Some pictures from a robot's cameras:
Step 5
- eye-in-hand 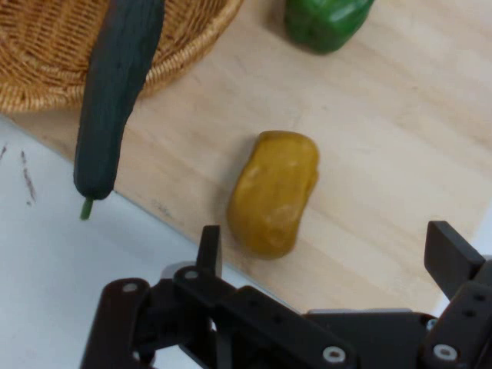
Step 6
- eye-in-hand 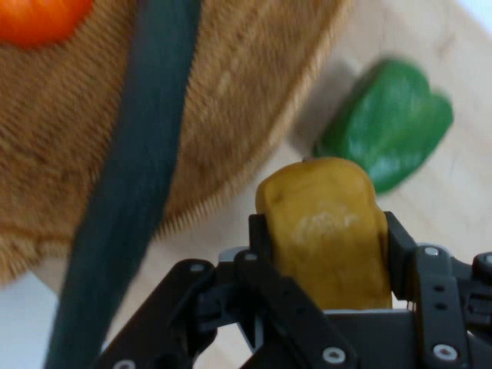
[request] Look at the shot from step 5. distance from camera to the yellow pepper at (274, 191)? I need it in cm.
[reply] 30.8 centimeters.
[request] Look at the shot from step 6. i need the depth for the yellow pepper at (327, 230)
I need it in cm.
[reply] 17.0 centimeters.
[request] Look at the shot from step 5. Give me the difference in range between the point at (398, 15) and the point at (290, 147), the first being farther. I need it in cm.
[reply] 8.3 centimeters.
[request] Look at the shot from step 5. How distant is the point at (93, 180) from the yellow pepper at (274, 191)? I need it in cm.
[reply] 12.4 centimeters.
